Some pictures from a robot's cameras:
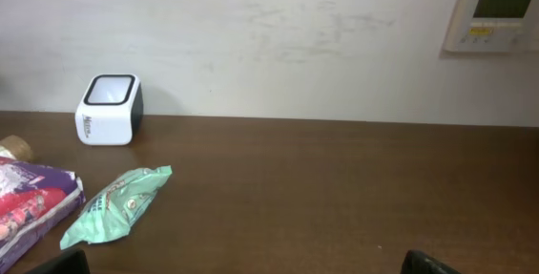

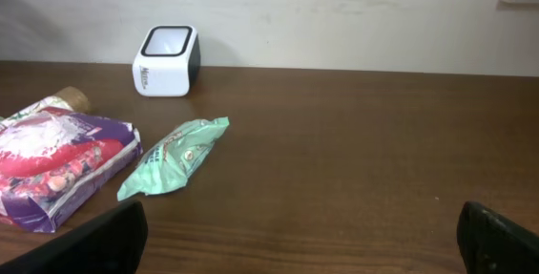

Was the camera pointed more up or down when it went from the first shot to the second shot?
down

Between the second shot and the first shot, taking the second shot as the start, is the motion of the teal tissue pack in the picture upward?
no

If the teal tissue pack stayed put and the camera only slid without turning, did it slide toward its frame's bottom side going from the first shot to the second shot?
yes

